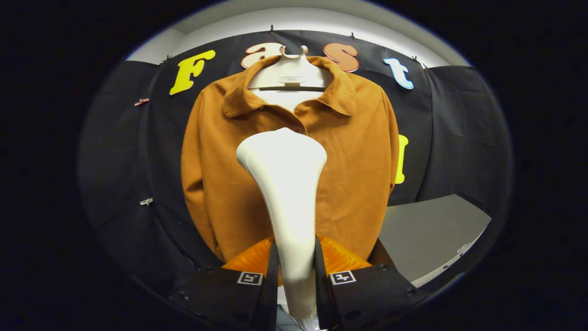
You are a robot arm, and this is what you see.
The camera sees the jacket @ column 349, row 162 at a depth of 24.1 cm.
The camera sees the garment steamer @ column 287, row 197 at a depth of 11.6 cm.
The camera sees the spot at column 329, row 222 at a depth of 26.0 cm.
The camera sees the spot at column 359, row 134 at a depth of 23.4 cm.
